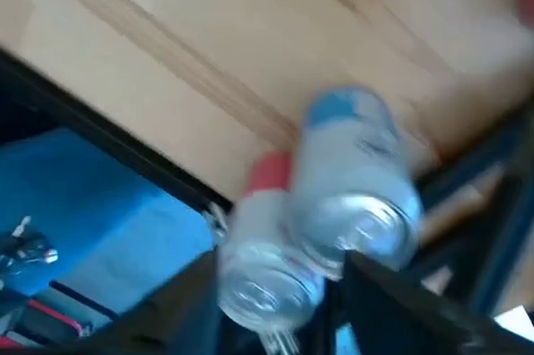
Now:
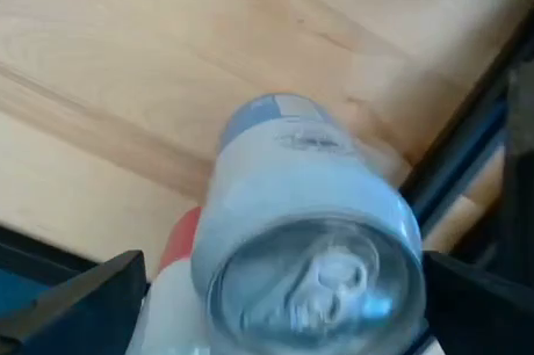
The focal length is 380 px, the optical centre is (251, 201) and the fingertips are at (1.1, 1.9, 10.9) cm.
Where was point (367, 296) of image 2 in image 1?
[381, 241]
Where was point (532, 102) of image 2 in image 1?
[533, 140]
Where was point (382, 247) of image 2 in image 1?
[394, 215]
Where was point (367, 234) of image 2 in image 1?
[388, 207]
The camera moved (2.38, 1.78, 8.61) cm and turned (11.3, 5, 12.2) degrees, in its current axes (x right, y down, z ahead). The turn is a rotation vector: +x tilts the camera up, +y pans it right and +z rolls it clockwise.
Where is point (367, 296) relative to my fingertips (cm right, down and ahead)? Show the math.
Same point in image 1: (381, 241)
Lens distortion: small
Corrected for the turn = (381, 241) rotated by (-11.3, -5, -12.2) degrees = (362, 291)
Parallax in x = 362 - 367 = -5 px, too small to triangulate
Depth by eye ≈ 10.0 cm
Right of the camera = (x - centre x) × depth / focal length = (367 - 251) × 10.0 / 380 = 3.1 cm
Down from the camera = (y - centre y) × depth / focal length = (296 - 201) × 10.0 / 380 = 2.5 cm
From the fingertips = (right, down, depth) - fingertips = (3.1, 2.5, 10.0) - (1.1, 1.9, 10.9) = (2.0, 0.6, -0.9) cm
Between the fingers? maybe
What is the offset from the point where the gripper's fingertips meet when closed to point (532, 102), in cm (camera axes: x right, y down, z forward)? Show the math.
Same point in image 1: (533, 140)
Lens distortion: small
Corrected for the turn = (533, 140) rotated by (-11.3, -5, -12.2) degrees = (469, 166)
Parallax in y = 166 - 102 = 64 px
Pixels from centre = 166 - 201 = -35 px
Depth = (focal length × move down - pixels from centre × move ahead) / parallax = (380 × 1.78 - (-35) × 8.61) / 64 = (676.4 - (-301.35)) / 64 = 977.75 / 64 = 15.3 cm
Right of the camera = (x - centre x) × depth / focal length = (532 - 251) × 15.3 / 380 = 11.3 cm
Down from the camera = (y - centre y) × depth / focal length = (102 - 201) × 15.3 / 380 = -4.0 cm
From the fingertips = (right, down, depth) - fingertips = (11.3, -4.0, 15.3) - (1.1, 1.9, 10.9) = (10.2, -5.9, 4.4) cm
Between the fingers? no
